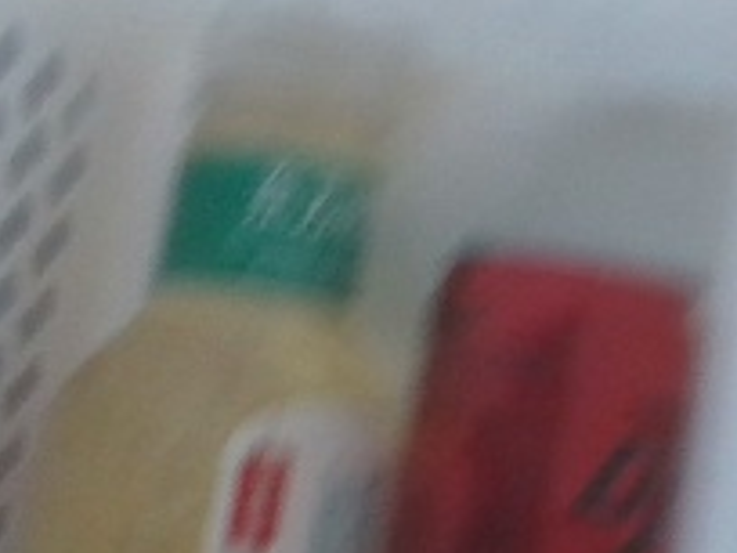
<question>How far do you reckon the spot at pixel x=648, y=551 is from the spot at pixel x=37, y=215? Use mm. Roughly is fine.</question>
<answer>150 millimeters or so.</answer>
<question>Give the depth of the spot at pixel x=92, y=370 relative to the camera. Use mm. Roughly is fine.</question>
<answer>About 326 millimeters from the camera.</answer>
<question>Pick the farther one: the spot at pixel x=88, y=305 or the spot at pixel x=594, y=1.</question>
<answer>The spot at pixel x=88, y=305 is more distant.</answer>
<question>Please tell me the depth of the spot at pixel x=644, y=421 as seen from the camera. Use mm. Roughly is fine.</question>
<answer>297 millimeters, roughly.</answer>
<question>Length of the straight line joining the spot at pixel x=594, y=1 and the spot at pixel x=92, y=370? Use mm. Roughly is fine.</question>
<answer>It comes to 121 millimeters.</answer>
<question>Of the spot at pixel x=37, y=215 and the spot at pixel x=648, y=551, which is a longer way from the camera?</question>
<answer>It would be the spot at pixel x=37, y=215.</answer>
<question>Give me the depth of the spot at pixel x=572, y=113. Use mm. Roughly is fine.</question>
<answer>I'd estimate 376 millimeters.</answer>
